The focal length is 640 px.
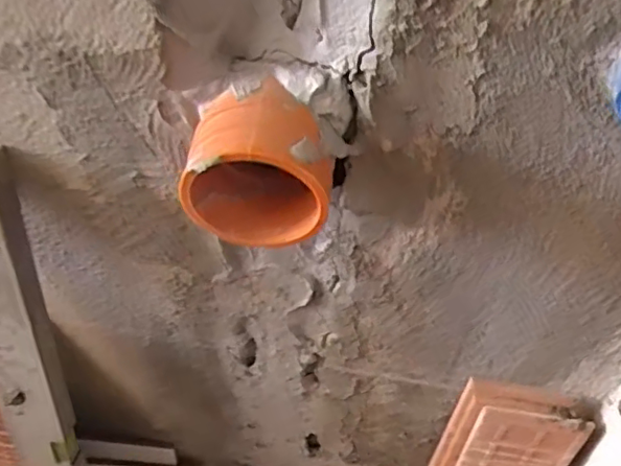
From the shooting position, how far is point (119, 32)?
27.7cm

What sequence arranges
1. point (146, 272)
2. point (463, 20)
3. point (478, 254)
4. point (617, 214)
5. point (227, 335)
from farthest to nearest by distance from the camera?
point (227, 335) > point (146, 272) > point (478, 254) > point (617, 214) > point (463, 20)

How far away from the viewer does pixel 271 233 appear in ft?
1.003

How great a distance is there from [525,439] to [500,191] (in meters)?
0.246

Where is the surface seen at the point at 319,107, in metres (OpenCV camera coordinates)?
(0.004, -0.057, 0.287)

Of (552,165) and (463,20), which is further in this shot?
(552,165)

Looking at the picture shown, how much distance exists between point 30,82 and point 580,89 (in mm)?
251

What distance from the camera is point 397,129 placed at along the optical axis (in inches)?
11.46

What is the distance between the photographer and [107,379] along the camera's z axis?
0.612 m

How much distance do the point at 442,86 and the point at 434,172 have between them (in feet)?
0.179

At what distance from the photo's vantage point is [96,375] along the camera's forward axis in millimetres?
612

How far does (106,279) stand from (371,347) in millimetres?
196

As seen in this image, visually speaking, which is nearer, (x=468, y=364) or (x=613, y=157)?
(x=613, y=157)

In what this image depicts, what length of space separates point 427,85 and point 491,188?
2.87 inches

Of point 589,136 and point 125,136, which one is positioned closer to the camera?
point 589,136

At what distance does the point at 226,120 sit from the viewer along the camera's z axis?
0.276 metres

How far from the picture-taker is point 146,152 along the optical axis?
0.335m

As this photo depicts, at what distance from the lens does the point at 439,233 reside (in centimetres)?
34.6

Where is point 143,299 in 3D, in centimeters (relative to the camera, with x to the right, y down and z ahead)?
(-12.1, 4.8, 46.2)

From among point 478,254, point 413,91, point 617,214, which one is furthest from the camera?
point 478,254

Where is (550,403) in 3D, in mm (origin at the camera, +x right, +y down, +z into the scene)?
(176, 125, 467)

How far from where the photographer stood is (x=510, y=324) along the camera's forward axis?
40.9cm

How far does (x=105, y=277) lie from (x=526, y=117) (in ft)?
0.998
